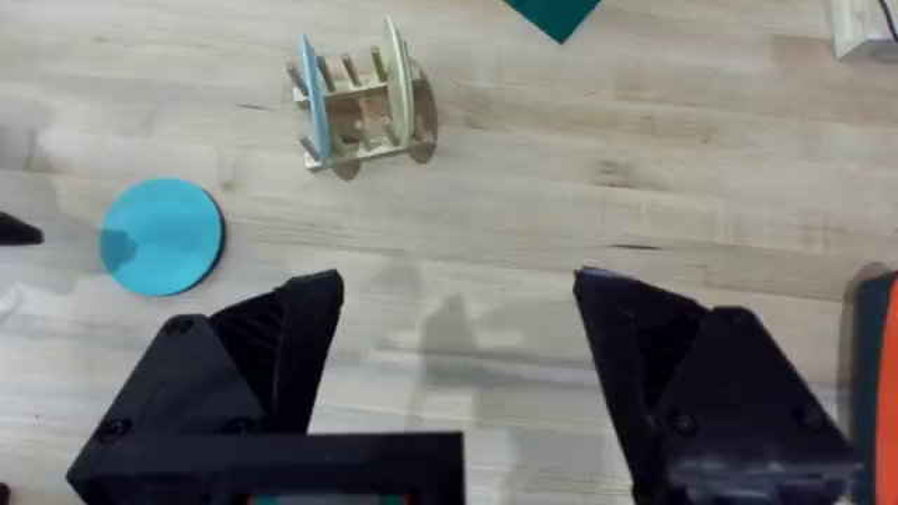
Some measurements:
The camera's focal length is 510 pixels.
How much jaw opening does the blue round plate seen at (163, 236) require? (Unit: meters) 0.12
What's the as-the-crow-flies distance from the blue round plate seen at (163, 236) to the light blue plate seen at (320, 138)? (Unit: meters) 0.20
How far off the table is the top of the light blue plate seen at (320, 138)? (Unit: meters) 0.11
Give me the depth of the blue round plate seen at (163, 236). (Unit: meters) 0.50
